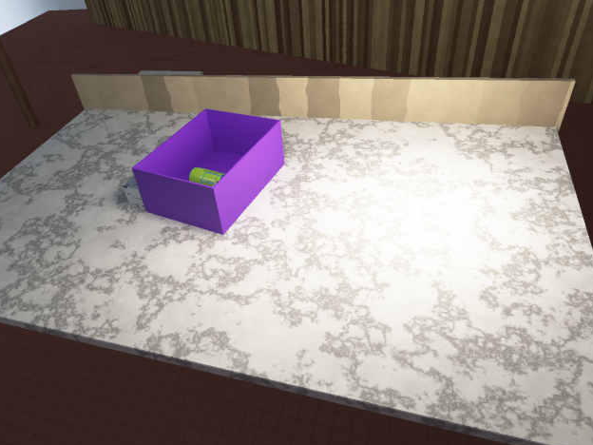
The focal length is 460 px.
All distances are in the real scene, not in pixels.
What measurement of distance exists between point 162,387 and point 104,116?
47.80 inches

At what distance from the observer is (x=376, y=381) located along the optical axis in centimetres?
96.5

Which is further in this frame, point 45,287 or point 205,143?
point 205,143

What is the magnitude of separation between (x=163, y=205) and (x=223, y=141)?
0.397 m

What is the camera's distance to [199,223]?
136.4 cm

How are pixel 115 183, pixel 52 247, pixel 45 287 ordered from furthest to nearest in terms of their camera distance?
pixel 115 183 → pixel 52 247 → pixel 45 287

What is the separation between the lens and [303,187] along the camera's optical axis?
1497mm

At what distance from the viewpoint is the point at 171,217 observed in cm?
140.8

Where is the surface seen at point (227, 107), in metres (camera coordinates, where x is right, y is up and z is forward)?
(-0.291, 0.483, 1.920)

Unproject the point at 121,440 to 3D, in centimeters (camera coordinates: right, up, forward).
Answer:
(-59.2, -73.7, 150.2)

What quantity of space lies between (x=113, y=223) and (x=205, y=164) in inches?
15.89

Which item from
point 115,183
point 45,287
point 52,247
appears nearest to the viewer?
point 45,287

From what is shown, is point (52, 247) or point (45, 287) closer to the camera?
point (45, 287)

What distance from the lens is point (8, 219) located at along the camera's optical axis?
4.831 feet

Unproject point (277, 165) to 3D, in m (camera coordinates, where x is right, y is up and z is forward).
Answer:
(-0.068, 0.192, 1.560)

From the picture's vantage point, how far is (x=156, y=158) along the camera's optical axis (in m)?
1.428

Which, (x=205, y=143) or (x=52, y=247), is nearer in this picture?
(x=52, y=247)

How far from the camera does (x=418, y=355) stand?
3.310ft

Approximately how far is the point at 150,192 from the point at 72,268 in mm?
318

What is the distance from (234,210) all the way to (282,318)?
405 mm

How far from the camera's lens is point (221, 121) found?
1.609 m

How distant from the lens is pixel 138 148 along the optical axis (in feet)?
5.814

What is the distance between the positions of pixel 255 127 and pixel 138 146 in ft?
1.761
